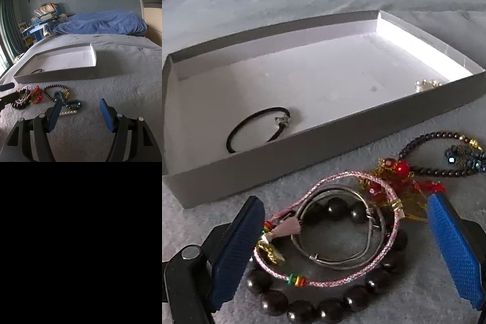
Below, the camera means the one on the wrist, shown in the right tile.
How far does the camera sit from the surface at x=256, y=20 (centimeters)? Estimated at 39.7 cm.
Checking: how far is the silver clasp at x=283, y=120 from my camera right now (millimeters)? Its depth is about 211 mm.
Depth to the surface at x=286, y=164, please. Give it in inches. I'd estimate 6.7 in.
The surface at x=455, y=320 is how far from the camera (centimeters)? Close to 11.0 cm.
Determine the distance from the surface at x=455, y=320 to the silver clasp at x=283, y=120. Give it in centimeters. Approximately 18.8 cm.
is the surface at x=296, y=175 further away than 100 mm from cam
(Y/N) Y
